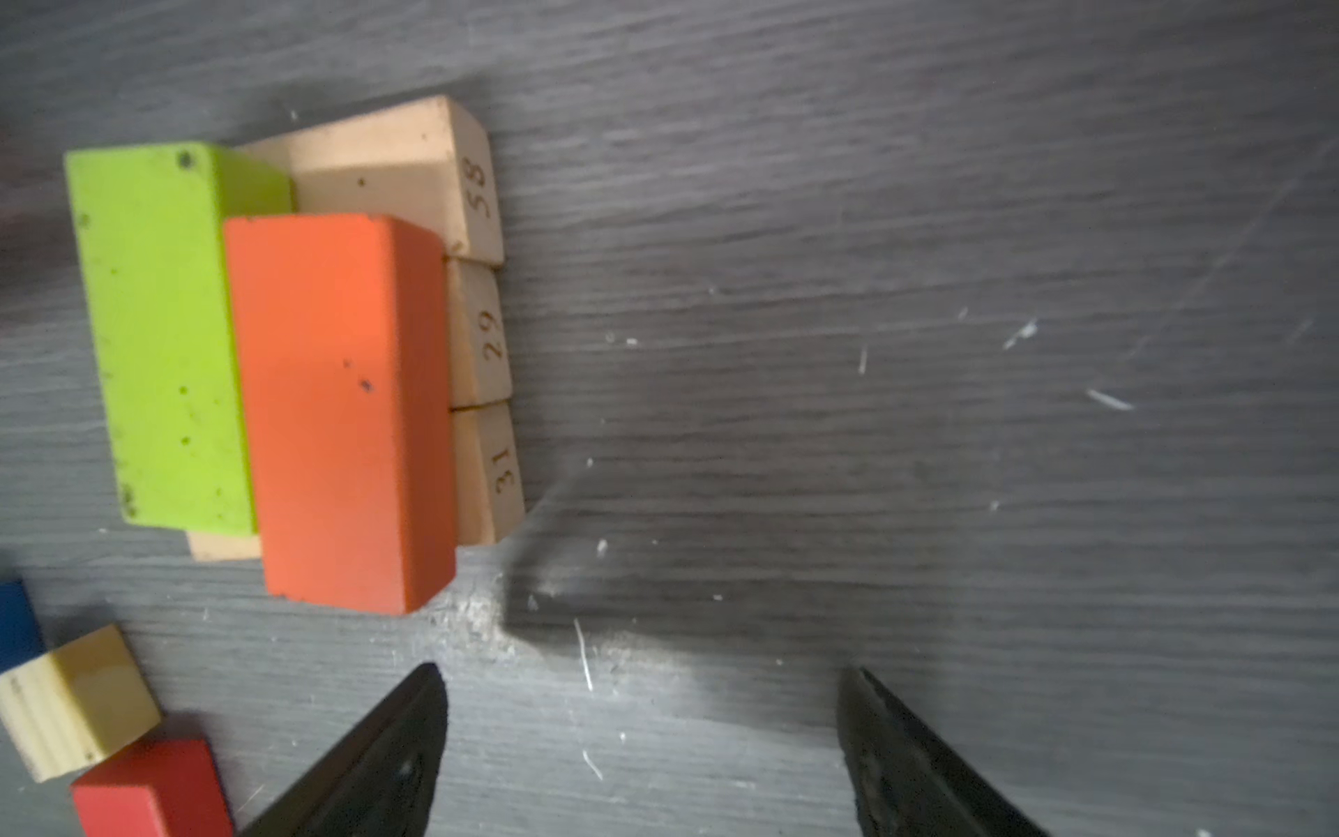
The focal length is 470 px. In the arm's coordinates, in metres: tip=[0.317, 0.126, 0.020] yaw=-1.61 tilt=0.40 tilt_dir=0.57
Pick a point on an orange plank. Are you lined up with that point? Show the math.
Orange plank: pixel (340, 405)
Going straight down, the gripper lands at: (650, 660)
Error right in the picture ≈ -0.040 m
Error up in the picture ≈ 0.055 m
Picture right, in the arm's axes = (cos(yaw), sin(yaw)) = (cos(-1.61), sin(-1.61)) = (-0.039, -0.999)
Picture up, in the arm's axes = (-sin(yaw), cos(yaw)) = (0.999, -0.039)
Move = error right × picture right + error up × picture up = -0.040 × (-0.039, -0.999) + 0.055 × (0.999, -0.039) = (0.057, 0.038) m
Goal = tip + move = (0.317, 0.126) + (0.057, 0.038) = (0.374, 0.164) m
Length of the move = √(0.057² + 0.038²) = 0.069 m
Lined up (within 0.02 m)? 0.069 ≥ 0.02, so no
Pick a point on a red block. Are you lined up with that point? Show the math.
Red block: pixel (145, 787)
Going straight down, the gripper lands at: (650, 660)
Error right in the picture ≈ -0.131 m
Error up in the picture ≈ -0.042 m
Picture right, in the arm's axes = (cos(yaw), sin(yaw)) = (cos(-1.61), sin(-1.61)) = (-0.039, -0.999)
Picture up, in the arm's axes = (-sin(yaw), cos(yaw)) = (0.999, -0.039)
Move = error right × picture right + error up × picture up = -0.131 × (-0.039, -0.999) + (-0.042) × (0.999, -0.039) = (-0.037, 0.133) m
Goal = tip + move = (0.317, 0.126) + (-0.037, 0.133) = (0.280, 0.259) m
Length of the move = √((-0.037)² + 0.133²) = 0.138 m
Lined up (within 0.02 m)? 0.138 ≥ 0.02, so no
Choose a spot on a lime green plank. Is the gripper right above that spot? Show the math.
Lime green plank: pixel (159, 333)
Going straight down, the gripper lands at: (650, 660)
Error right in the picture ≈ -0.075 m
Error up in the picture ≈ 0.066 m
Picture right, in the arm's axes = (cos(yaw), sin(yaw)) = (cos(-1.61), sin(-1.61)) = (-0.039, -0.999)
Picture up, in the arm's axes = (-sin(yaw), cos(yaw)) = (0.999, -0.039)
Move = error right × picture right + error up × picture up = -0.075 × (-0.039, -0.999) + 0.066 × (0.999, -0.039) = (0.069, 0.072) m
Goal = tip + move = (0.317, 0.126) + (0.069, 0.072) = (0.386, 0.198) m
Length of the move = √(0.069² + 0.072²) = 0.100 m
Lined up (within 0.02 m)? 0.100 ≥ 0.02, so no
